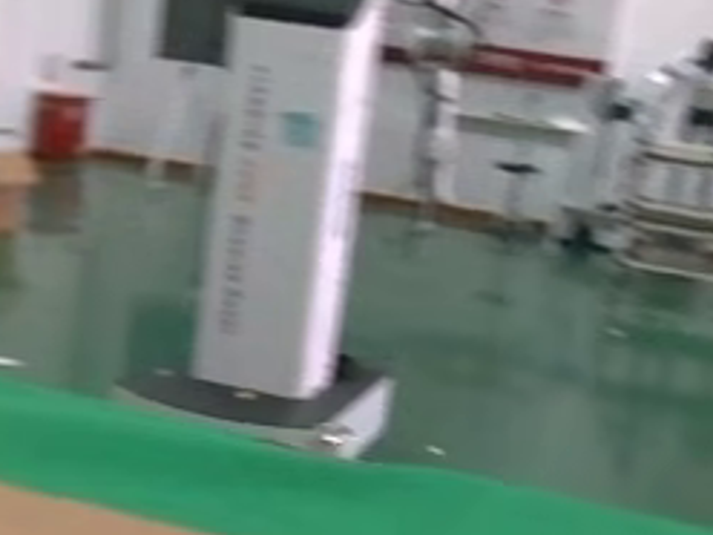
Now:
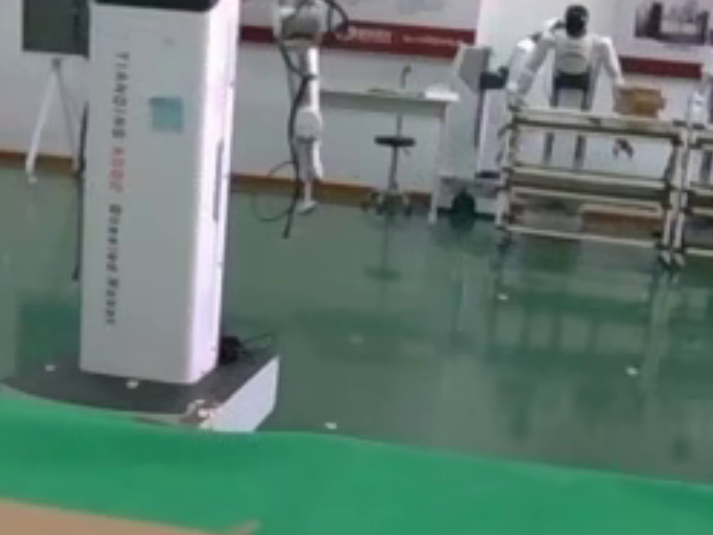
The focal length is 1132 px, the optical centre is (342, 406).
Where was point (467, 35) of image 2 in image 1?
[598, 66]
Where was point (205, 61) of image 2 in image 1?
[341, 79]
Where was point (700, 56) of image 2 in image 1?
out of view
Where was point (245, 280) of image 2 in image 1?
[358, 298]
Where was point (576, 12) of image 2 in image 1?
out of view
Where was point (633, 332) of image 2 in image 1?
out of view
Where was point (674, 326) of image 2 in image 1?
out of view
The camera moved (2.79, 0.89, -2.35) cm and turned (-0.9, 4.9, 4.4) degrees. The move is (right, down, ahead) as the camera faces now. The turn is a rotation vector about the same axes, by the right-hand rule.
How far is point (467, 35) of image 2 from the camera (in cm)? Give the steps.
In image 1: (598, 66)
Lens distortion: small
Without the rotation = (598, 66) rotated by (0.9, -4.9, -4.4) degrees = (472, 37)
Parallax in x = 472 - 467 = 5 px, too small to triangulate
Depth by eye ≈ 638.7 cm
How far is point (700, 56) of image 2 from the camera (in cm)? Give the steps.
In image 1: out of view, so can't triangulate
Depth by eye ≈ 619.7 cm
